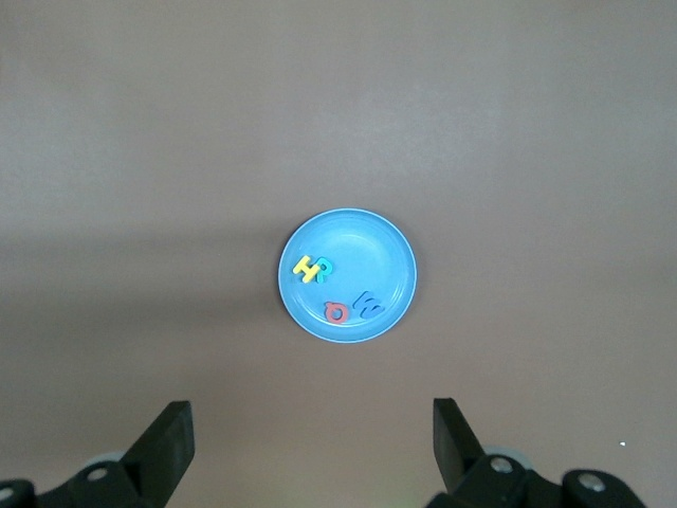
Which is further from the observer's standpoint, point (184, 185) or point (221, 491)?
point (221, 491)

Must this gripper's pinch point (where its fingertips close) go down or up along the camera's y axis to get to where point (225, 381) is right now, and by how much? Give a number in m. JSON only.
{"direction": "down", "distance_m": 0.135}

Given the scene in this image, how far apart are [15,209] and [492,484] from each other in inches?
27.41

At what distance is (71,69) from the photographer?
540 millimetres

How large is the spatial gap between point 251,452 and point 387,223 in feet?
1.40

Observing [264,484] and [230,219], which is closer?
[230,219]

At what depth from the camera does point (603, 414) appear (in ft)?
2.18

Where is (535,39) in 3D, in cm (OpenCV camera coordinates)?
(26.5, -29.4, 55.2)

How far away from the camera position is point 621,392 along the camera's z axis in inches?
25.88

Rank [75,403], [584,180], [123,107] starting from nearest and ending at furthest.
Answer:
[123,107] → [584,180] → [75,403]

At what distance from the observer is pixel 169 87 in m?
0.55

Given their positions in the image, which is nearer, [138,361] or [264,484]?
[138,361]

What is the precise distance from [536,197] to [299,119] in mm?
358

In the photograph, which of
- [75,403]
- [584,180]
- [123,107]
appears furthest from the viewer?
[75,403]

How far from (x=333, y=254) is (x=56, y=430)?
0.52 m

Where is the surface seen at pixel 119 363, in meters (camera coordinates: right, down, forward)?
(-0.339, 0.165, 0.620)

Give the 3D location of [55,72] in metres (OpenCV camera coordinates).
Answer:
(-0.380, -0.244, 0.540)

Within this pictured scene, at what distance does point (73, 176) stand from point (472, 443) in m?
0.63

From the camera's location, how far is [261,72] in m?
0.55

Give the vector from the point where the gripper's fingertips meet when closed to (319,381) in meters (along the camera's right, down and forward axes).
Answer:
(-0.022, 0.136, 0.473)

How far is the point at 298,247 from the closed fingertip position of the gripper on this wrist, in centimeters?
43.1

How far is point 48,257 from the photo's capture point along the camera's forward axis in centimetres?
58.6

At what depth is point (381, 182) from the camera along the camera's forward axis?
582 millimetres

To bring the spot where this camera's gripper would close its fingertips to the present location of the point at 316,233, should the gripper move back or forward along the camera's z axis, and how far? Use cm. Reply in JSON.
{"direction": "forward", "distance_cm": 42.4}

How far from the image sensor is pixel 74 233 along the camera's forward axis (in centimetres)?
58.1

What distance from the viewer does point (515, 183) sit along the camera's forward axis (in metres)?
0.59

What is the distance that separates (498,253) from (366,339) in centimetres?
23.4
